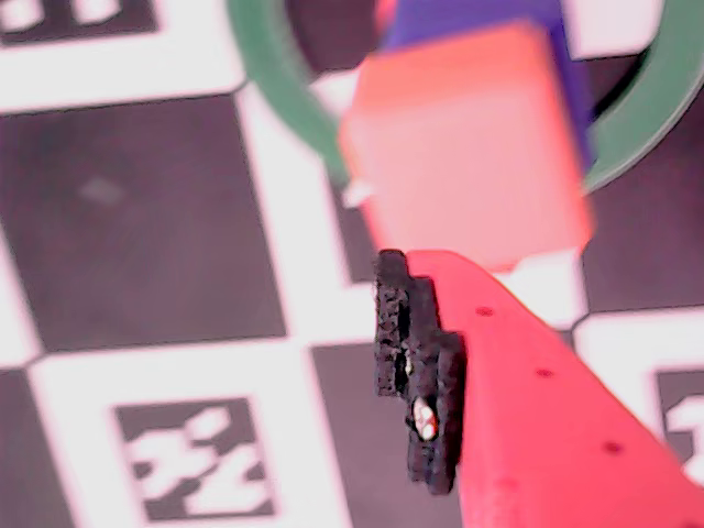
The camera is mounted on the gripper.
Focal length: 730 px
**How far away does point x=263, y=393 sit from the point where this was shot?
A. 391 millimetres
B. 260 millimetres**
B

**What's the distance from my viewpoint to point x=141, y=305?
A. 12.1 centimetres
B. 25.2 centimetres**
B

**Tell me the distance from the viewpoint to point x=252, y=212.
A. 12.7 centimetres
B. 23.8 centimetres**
B

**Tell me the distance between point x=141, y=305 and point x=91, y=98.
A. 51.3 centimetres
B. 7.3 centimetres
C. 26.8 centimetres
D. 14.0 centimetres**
B

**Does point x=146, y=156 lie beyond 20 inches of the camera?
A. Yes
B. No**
B

